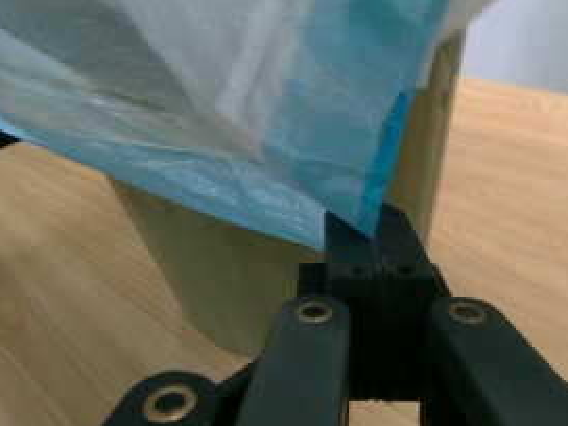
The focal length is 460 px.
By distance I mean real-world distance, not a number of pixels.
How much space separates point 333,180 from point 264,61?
0.125 feet

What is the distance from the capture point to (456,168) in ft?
1.215

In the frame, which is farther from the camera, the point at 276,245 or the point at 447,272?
the point at 447,272

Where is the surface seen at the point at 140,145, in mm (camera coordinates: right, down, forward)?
(-37, -18, 124)

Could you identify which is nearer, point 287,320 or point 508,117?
point 287,320

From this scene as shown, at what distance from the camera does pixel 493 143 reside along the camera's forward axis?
15.53 inches

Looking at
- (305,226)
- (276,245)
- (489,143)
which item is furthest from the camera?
(489,143)

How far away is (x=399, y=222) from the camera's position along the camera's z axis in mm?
106

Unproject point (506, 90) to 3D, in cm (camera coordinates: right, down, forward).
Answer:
(24.5, -13.5, 47.8)

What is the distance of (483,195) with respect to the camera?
0.336 metres

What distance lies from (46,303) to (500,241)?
30.6 centimetres

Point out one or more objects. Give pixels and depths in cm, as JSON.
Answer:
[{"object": "bin", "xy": [226, 276], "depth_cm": 20.8}]

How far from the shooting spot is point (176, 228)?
0.199 meters

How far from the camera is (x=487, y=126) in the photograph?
1.383 ft

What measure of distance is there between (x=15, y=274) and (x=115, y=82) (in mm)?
281

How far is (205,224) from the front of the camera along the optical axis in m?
0.188

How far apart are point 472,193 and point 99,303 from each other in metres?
0.279

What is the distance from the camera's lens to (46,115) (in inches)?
5.06
